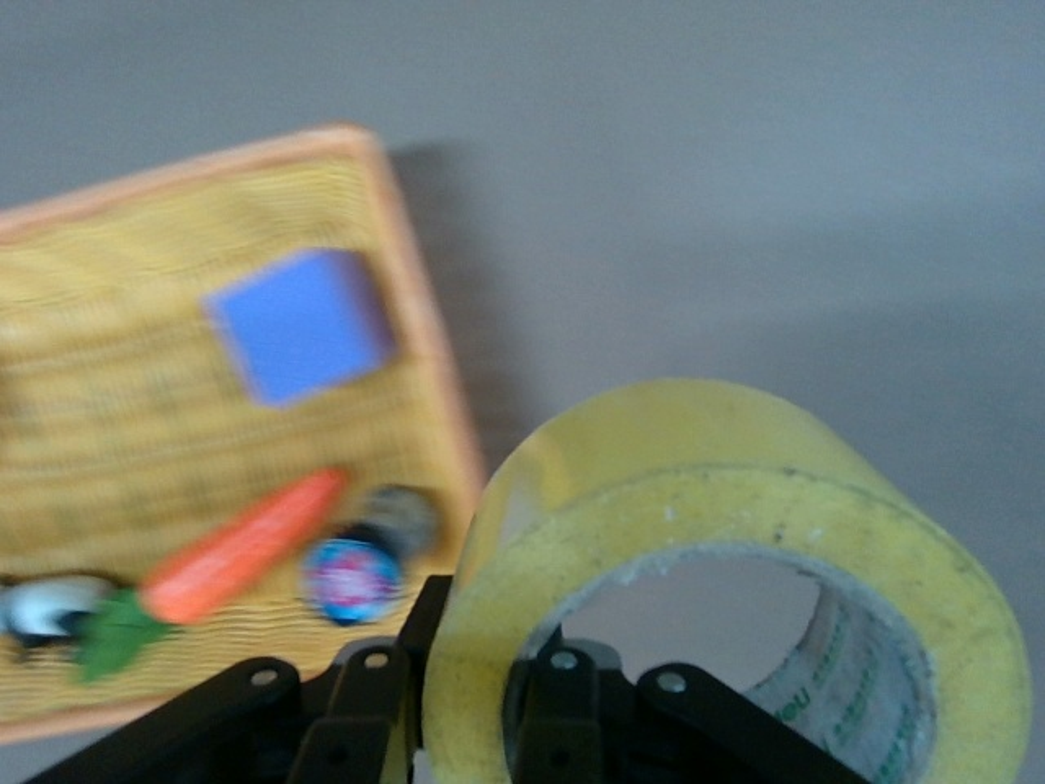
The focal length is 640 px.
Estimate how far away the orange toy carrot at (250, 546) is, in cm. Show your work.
Real span ≈ 13.6 cm
Opposite edges: (148, 611), (343, 489)
Span in pixels = √((343 - 148)² + (611 - 489)²) = 230 px
Distance = focal length · real span / span in pixels = 640 · 13.6 / 230 = 37.8 cm
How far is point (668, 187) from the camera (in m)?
0.343
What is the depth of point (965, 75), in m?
0.324
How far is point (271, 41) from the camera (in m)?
0.339
